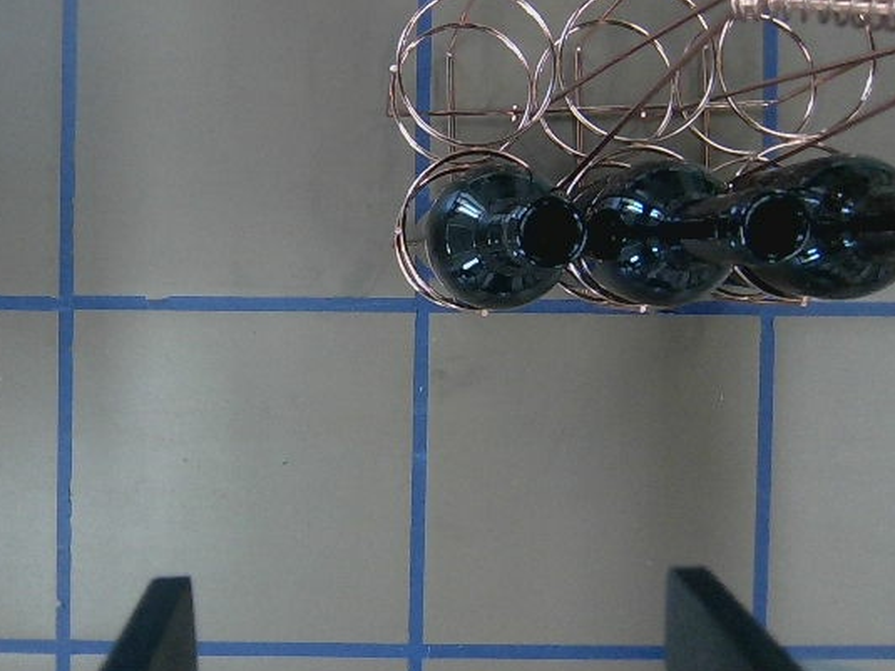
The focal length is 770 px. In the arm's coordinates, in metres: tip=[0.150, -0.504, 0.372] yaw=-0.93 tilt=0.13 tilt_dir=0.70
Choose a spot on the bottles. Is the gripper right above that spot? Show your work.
Bottles: at (487, 236)
Where the gripper would land: (391, 408)
Gap right in the image ~ 0.042 m
Gap up in the image ~ 0.095 m
Image right, in the arm's axes = (cos(yaw), sin(yaw)) = (cos(-0.93), sin(-0.93)) = (0.598, -0.802)
Image up, in the arm's axes = (-sin(yaw), cos(yaw)) = (0.802, 0.598)
Move = gap right * image right + gap up * image up = 0.042 * (0.598, -0.802) + 0.095 * (0.802, 0.598) = (0.101, 0.023) m
New position = tip + move = (0.150, -0.504) + (0.101, 0.023) = (0.251, -0.481) m
Length of the move = sqrt(0.101**2 + 0.023**2) = 0.104 m
Lined up (within 0.02 m)? 0.104 >= 0.02, so no
